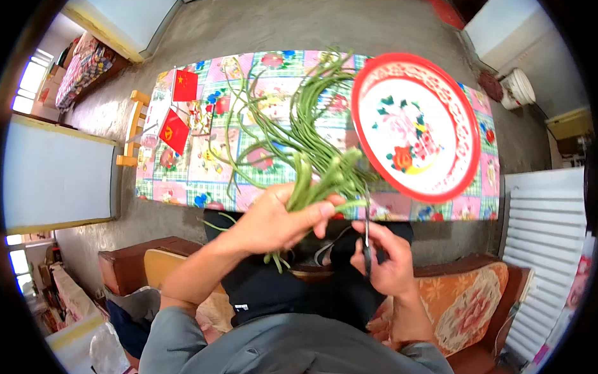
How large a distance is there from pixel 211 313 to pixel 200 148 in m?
0.595

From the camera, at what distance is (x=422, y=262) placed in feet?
2.985

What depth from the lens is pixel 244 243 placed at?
0.740 feet

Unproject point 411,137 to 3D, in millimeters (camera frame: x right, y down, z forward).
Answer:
(294, -130, 438)

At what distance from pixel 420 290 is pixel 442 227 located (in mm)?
534

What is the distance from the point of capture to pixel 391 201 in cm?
44.8

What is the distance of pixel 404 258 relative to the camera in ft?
0.772

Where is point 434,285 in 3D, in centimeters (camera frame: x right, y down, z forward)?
(51.3, 37.5, 53.8)

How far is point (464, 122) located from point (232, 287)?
0.797 metres

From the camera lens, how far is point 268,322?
1.026 ft

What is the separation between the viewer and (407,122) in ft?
1.446

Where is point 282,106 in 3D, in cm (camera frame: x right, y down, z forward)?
(-4.3, -20.3, 46.5)

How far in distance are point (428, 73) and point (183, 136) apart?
64.5 cm

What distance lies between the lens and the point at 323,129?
0.458m

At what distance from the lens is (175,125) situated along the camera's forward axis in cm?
37.6

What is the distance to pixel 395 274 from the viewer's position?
0.767 ft

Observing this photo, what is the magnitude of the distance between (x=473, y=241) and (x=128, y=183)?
7.942 feet

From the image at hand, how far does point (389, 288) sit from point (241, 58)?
2.163ft
